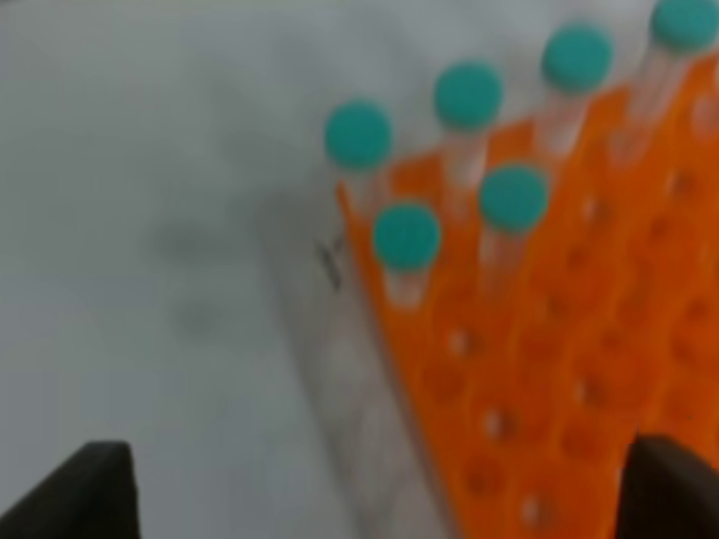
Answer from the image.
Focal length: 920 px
1. I'd like the distance from the camera to pixel (665, 31).
26.6 centimetres.
2. From where this photo was taken, how far away is pixel (264, 67)?
40.7 centimetres.
3. How far away does pixel (93, 196) sit from the point where this was shot?
39.2 centimetres.
4. How far away from the viewer does pixel (23, 347) sit?
37.8 centimetres.
